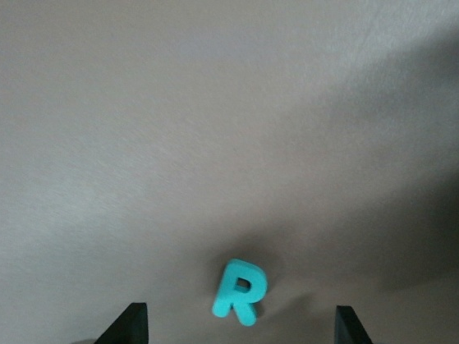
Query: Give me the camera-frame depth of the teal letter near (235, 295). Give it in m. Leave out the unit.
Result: 0.18
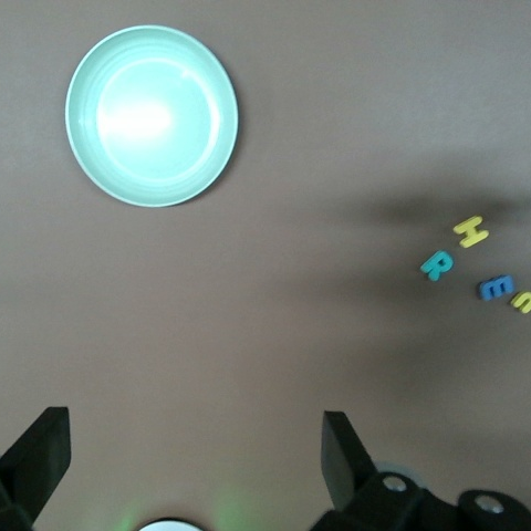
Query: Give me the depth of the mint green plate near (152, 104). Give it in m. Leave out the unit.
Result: 0.51
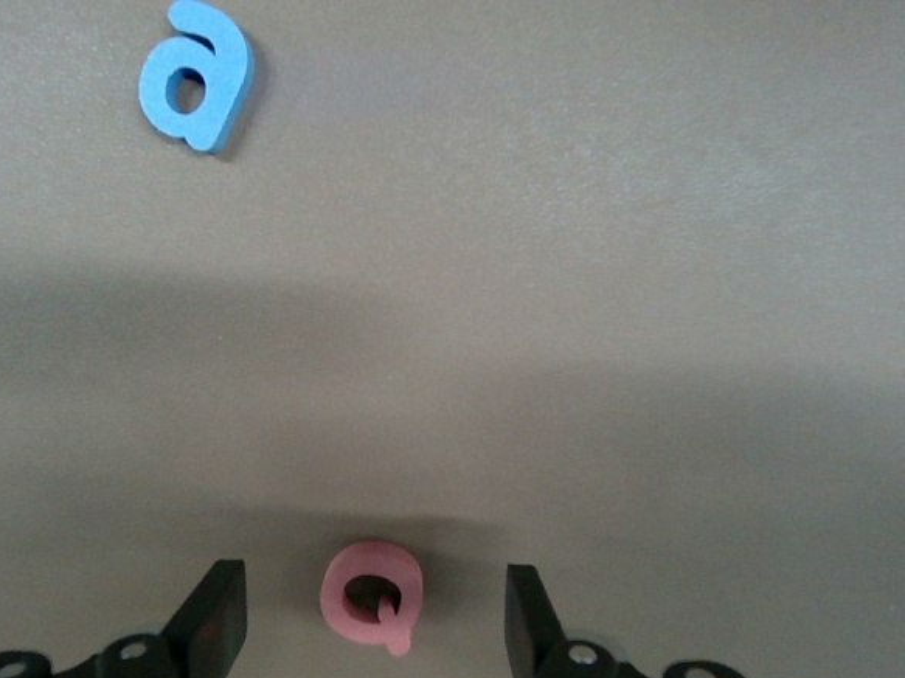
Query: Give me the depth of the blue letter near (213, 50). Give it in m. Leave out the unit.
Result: 0.15
